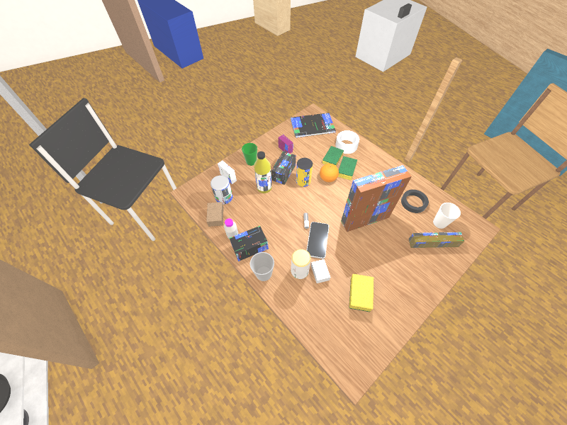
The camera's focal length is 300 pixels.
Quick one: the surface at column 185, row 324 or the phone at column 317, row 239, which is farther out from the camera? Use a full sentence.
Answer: Between the phone at column 317, row 239 and the surface at column 185, row 324, the more distant from the lens is the surface at column 185, row 324.
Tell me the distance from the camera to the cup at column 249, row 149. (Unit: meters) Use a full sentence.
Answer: The range from the camera to the cup at column 249, row 149 is 1.38 m.
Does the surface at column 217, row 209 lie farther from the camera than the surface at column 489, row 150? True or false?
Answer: False
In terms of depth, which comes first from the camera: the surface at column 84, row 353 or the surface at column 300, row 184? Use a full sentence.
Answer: Between the surface at column 300, row 184 and the surface at column 84, row 353, the nearer to the camera turns out to be the surface at column 300, row 184.
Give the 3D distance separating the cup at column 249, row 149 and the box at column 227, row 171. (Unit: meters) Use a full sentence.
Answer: The vector from the cup at column 249, row 149 to the box at column 227, row 171 has a length of 0.17 m.
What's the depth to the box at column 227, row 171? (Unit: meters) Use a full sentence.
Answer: The depth at the box at column 227, row 171 is 1.28 m.
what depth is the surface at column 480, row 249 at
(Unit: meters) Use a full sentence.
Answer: In camera coordinates, the surface at column 480, row 249 has a depth of 1.16 m.
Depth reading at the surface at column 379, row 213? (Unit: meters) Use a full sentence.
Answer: From the lens, the surface at column 379, row 213 is about 1.17 m away.
